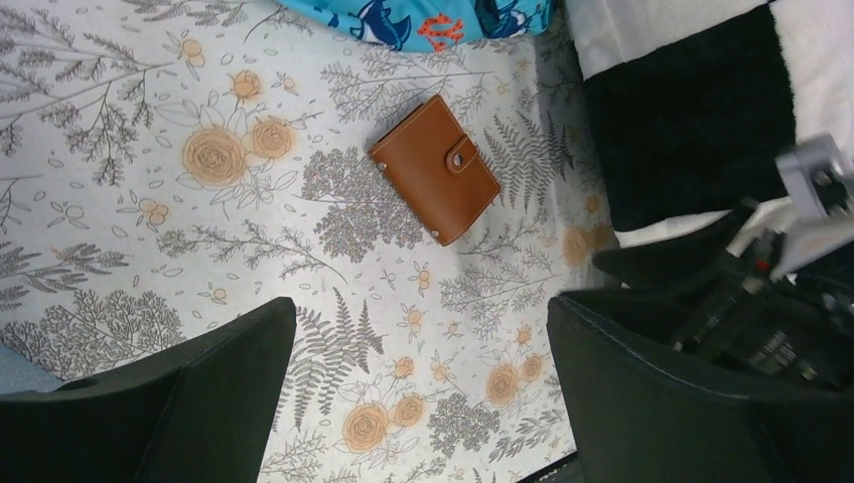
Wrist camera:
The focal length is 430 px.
<question>Estimate the width of the wallet: is it above 200 mm?</question>
<answer>no</answer>
<question>In the displayed image, does the wallet lie down or up relative to the cloth at (416,25)?</question>
<answer>down</answer>
